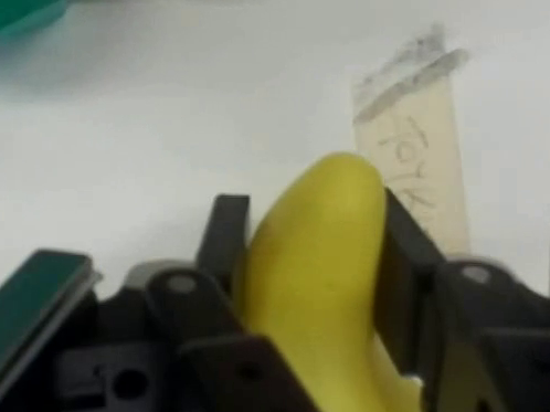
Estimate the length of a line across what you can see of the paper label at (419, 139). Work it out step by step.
Real span ≈ 2.5 cm
Edge pixels: (355, 140), (458, 139)
Span in the image = sqrt((458 - 355)^2 + (140 - 139)^2) = 103 px
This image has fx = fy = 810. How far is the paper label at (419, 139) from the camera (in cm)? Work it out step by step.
Depth = focal length * real span / span in the image = 810 * 2.5 / 103 = 19.7 cm
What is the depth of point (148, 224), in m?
0.193
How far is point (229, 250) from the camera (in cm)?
14.1
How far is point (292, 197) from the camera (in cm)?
15.4
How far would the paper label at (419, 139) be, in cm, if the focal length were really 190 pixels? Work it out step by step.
Depth = focal length * real span / span in the image = 190 * 2.5 / 103 = 4.6 cm
